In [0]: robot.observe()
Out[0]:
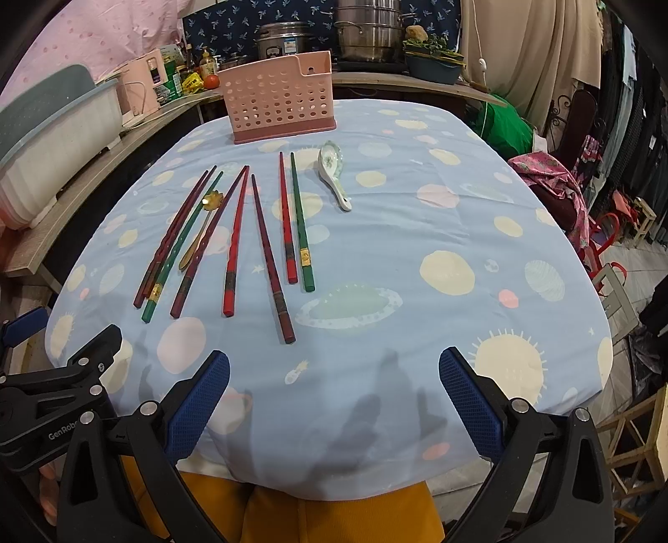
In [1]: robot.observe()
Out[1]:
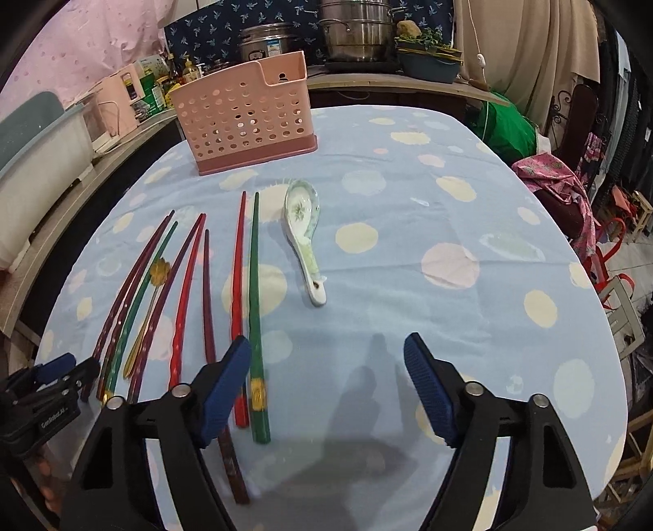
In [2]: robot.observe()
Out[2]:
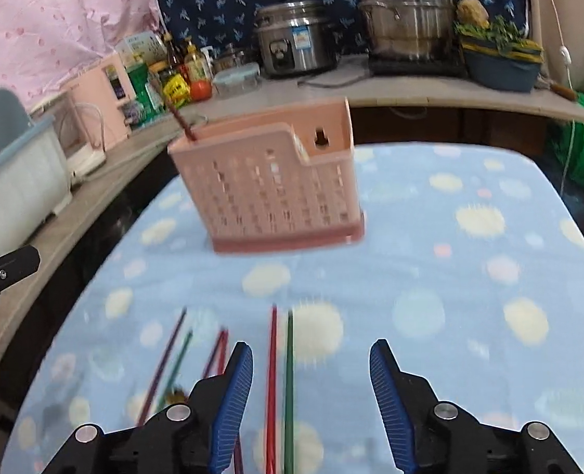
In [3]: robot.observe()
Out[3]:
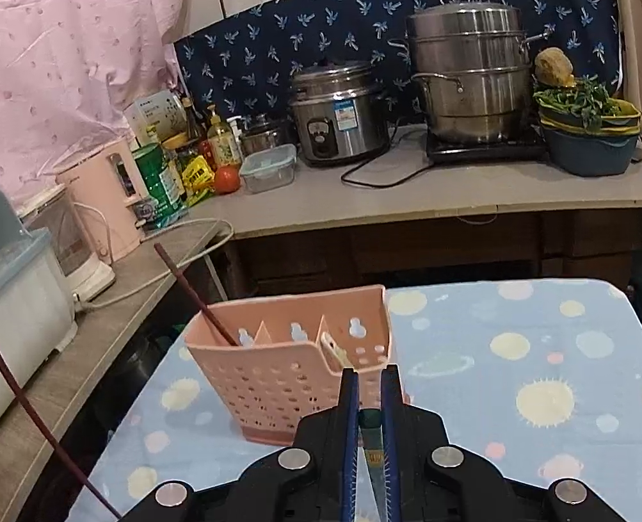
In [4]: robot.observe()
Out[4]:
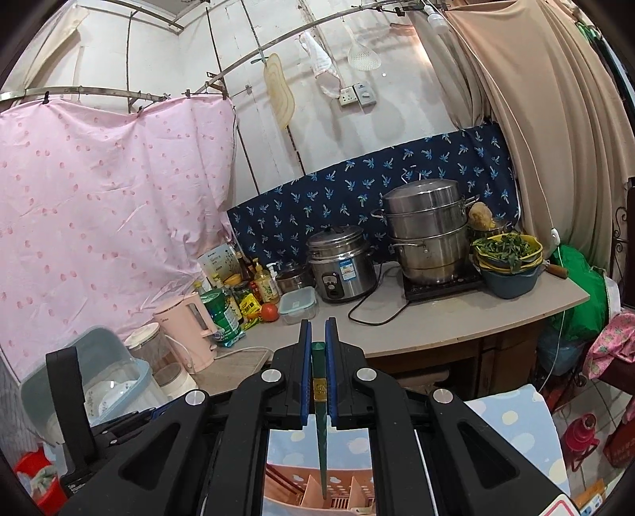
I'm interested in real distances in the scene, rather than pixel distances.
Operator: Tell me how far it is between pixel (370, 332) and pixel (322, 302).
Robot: About 33.4 centimetres.
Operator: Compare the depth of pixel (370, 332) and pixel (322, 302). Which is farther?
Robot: Pixel (322, 302).
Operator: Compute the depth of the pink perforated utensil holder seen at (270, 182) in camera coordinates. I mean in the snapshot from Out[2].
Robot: About 31.3 centimetres.
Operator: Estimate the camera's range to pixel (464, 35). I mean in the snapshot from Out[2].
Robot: About 62.2 centimetres.
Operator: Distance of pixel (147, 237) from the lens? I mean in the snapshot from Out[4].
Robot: About 76.8 centimetres.
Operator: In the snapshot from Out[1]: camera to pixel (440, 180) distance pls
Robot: About 24.8 centimetres.
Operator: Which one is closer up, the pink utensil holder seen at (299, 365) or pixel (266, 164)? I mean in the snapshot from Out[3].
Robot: The pink utensil holder seen at (299, 365).
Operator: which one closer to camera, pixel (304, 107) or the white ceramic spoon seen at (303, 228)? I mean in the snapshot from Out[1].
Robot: The white ceramic spoon seen at (303, 228).
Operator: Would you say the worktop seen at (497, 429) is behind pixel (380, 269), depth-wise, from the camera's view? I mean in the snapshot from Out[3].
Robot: Nope.
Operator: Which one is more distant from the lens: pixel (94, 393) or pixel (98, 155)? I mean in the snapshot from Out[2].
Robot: Pixel (98, 155).
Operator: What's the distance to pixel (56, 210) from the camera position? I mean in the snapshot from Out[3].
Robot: About 64.8 centimetres.
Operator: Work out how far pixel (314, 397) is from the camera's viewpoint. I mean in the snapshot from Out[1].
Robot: About 13.3 centimetres.
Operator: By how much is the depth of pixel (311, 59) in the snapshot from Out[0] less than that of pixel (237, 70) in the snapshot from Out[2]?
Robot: 60.4 centimetres.
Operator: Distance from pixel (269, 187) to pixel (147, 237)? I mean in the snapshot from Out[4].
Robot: About 69.5 centimetres.
